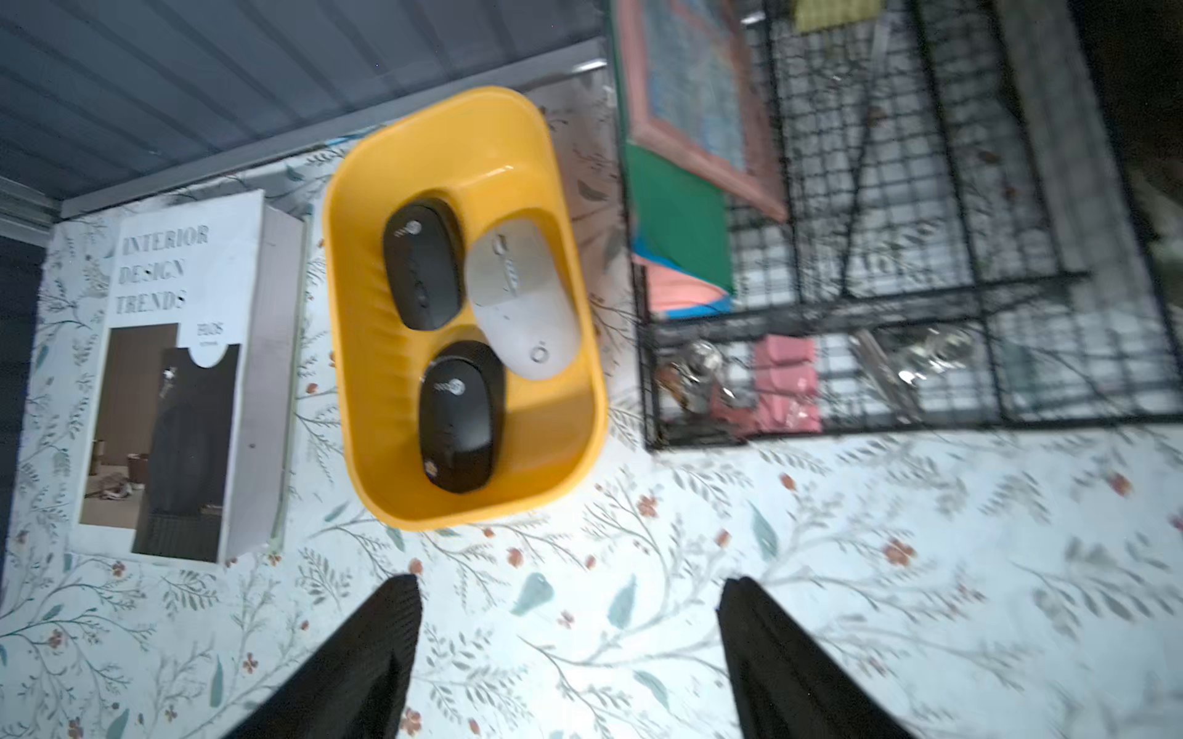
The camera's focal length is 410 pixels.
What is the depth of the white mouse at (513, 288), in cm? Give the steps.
Real span ~ 10.6 cm
Opposite edges: (489, 229), (550, 377)
Span in the image = sqrt((550 - 489)**2 + (377 - 229)**2) = 160 px
Depth = focal length * real span / span in the image = 410 * 10.6 / 160 = 27.2 cm
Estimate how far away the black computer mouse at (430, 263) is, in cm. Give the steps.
Real span ~ 5.8 cm
Opposite edges: (386, 268), (462, 261)
Span in the image = sqrt((462 - 386)**2 + (268 - 261)**2) = 76 px
Depth = focal length * real span / span in the image = 410 * 5.8 / 76 = 31.3 cm
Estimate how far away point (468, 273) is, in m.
0.282
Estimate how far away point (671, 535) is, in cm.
26.4
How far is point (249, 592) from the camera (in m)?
0.335
